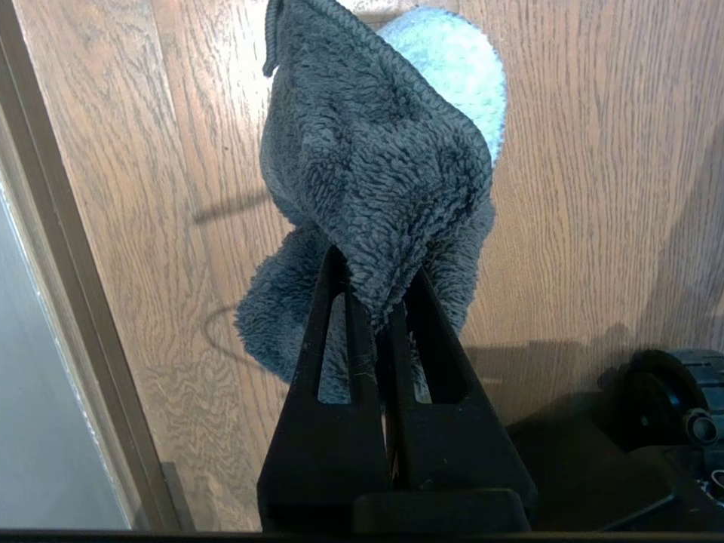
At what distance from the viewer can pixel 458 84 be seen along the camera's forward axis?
0.139 meters

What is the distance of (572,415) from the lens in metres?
0.608

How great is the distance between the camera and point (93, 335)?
1.618 feet

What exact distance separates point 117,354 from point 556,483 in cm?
47.1

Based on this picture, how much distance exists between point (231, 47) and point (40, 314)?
0.299 metres

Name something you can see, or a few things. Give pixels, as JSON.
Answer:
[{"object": "cloth", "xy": [372, 174]}]

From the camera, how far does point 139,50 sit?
0.428m

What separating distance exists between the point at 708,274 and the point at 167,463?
0.662 meters

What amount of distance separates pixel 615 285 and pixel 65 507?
0.602 meters

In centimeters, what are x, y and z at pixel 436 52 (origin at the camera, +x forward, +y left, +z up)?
(14.0, -2.1, 6.1)

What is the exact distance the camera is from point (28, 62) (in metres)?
0.423

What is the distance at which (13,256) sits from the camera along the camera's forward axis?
408mm

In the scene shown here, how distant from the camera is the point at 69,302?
460mm

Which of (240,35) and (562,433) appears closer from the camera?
(240,35)

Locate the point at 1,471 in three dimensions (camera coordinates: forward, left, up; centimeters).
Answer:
(38.4, 29.7, -16.5)

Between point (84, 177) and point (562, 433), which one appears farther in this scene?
point (562, 433)

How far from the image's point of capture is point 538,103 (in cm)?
46.5
